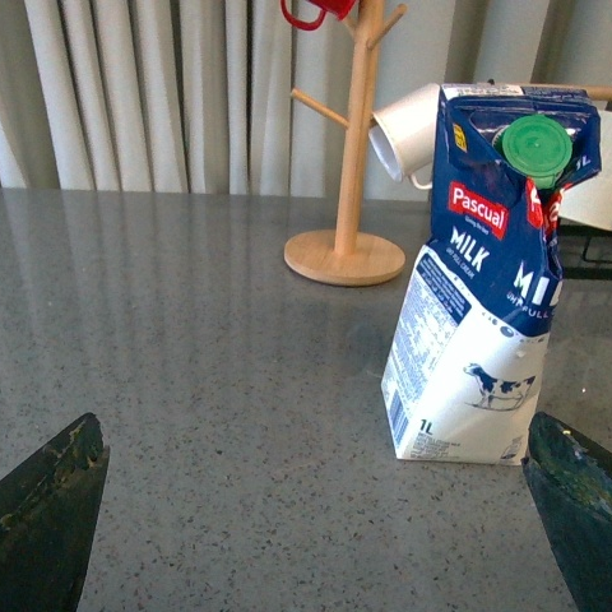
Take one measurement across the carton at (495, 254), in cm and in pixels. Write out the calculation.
Real size ≈ 19.8 cm
Edges: (454, 460), (529, 85)
Apparent size = √((529 - 454)² + (460 - 85)²) = 382 px
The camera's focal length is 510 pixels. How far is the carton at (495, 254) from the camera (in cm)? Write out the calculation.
Distance = focal length · real size / apparent size = 510 · 19.8 / 382 = 26.4 cm
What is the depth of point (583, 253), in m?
0.571
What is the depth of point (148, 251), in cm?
55.8
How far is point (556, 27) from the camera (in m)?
0.641
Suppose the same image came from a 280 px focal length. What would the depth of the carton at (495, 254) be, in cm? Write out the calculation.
Distance = focal length · real size / apparent size = 280 · 19.8 / 382 = 14.5 cm
